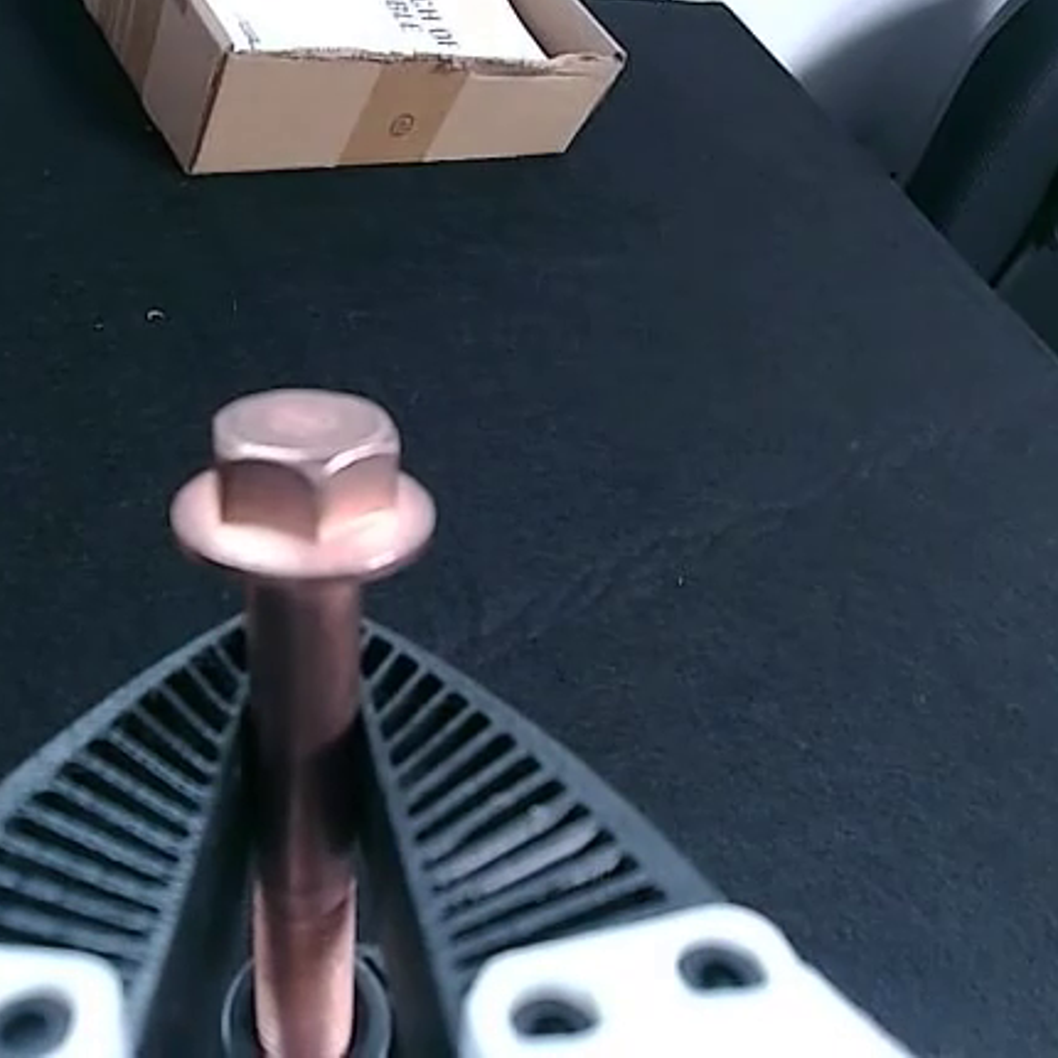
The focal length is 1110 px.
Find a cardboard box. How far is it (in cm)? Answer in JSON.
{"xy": [232, 111], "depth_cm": 37.1}
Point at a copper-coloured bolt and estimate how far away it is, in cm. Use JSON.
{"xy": [303, 510], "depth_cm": 8.7}
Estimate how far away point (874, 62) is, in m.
0.813
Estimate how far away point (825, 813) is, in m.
0.322
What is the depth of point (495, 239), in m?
0.435
